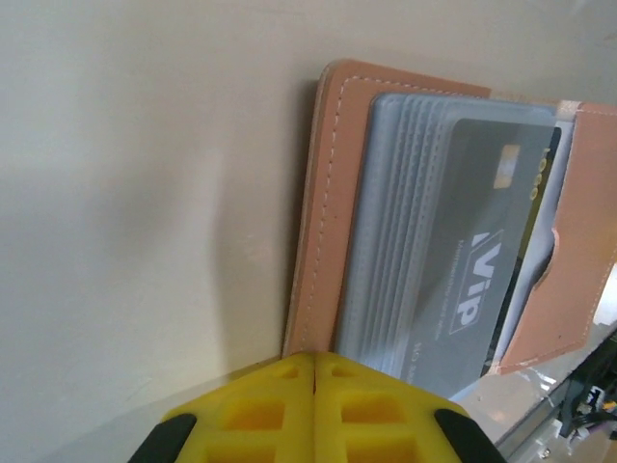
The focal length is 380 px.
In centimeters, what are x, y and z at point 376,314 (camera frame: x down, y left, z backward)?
(2.0, -1.6, -8.9)

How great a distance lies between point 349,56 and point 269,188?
31 mm

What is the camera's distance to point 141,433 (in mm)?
73

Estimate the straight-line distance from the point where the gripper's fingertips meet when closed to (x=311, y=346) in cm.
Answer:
1.1

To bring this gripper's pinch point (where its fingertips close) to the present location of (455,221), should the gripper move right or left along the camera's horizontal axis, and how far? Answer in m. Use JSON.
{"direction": "right", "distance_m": 0.034}

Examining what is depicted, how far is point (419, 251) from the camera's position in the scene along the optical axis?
0.089 metres

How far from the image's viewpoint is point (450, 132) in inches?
3.17

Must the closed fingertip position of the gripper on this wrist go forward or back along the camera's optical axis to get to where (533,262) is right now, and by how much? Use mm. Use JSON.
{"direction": "forward", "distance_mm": 38}

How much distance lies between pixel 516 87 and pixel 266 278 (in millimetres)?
98

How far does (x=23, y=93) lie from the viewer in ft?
0.154

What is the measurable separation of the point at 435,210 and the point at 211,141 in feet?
0.170

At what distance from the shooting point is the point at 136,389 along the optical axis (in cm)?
6.9

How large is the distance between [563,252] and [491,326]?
4.4 centimetres

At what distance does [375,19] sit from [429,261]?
5.5 centimetres

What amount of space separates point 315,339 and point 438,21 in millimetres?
79

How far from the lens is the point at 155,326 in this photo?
68 millimetres

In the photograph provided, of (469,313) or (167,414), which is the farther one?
(469,313)

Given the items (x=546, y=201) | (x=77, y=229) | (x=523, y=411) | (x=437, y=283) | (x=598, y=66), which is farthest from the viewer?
(x=523, y=411)

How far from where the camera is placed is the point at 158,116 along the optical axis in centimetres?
5.7

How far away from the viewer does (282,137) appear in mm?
72

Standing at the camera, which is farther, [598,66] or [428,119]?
[598,66]

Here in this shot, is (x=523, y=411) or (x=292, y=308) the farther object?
(x=523, y=411)

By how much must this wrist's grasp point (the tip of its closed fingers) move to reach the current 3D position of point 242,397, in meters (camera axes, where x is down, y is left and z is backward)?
(-0.004, 0.014, 0.023)

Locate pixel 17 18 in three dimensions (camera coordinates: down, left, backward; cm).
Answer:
(-2.5, 3.5, -4.5)

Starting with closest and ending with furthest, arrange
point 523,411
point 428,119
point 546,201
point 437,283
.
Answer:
point 428,119, point 437,283, point 546,201, point 523,411

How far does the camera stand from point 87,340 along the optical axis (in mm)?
61

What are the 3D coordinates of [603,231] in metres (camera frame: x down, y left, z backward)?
(0.000, -0.121, -0.155)
